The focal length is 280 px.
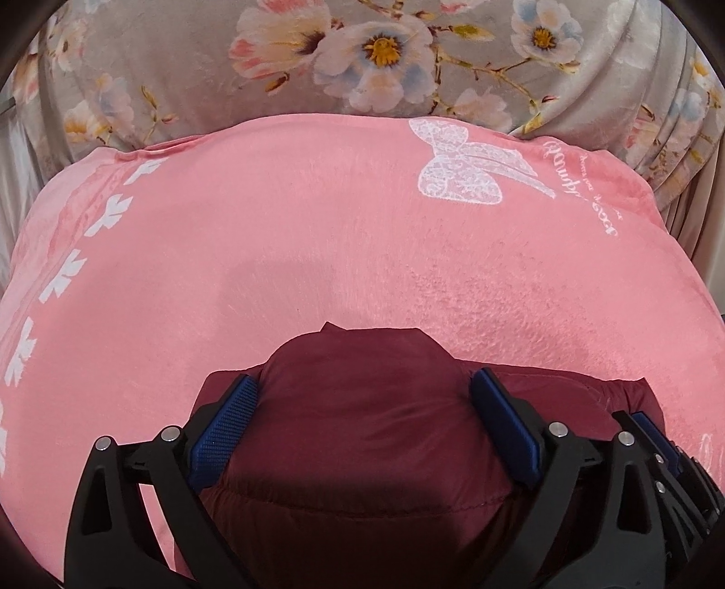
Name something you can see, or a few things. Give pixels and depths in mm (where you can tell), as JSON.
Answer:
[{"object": "floral grey cover", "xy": [204, 59]}, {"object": "broad pink blanket", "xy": [317, 236], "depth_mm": 256}, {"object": "maroon puffer jacket", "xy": [363, 417], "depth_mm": 99}]

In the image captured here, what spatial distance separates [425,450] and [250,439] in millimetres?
68

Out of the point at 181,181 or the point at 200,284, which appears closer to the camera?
the point at 200,284

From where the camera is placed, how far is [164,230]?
11.16 inches

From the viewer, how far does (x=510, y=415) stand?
7.9 cm

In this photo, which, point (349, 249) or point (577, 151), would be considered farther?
point (577, 151)

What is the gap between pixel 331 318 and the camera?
0.196 meters

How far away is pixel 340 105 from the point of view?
17.38 inches

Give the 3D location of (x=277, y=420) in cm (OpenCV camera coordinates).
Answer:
(-3.4, 5.1, 10.1)

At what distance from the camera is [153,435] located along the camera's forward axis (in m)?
0.131

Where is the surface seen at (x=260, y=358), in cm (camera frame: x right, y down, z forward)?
(-6.8, 4.3, 17.7)

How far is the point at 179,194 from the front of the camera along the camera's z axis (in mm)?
330

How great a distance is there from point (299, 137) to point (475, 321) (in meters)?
0.372

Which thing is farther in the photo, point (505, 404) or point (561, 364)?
point (561, 364)

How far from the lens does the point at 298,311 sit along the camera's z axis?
203 mm

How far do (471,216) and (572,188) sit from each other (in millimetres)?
287

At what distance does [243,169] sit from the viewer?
34.0 cm

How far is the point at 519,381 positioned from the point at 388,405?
0.071m
